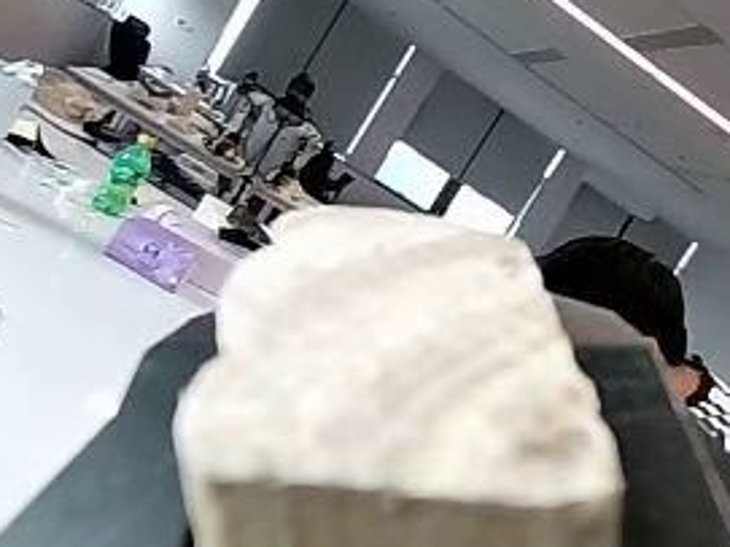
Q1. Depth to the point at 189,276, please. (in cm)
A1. 125.2 centimetres

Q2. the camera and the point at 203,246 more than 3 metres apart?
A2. no

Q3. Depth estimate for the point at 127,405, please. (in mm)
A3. 72 millimetres

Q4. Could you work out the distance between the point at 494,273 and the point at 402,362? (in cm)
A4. 1.5 centimetres

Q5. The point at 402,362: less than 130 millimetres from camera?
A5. yes

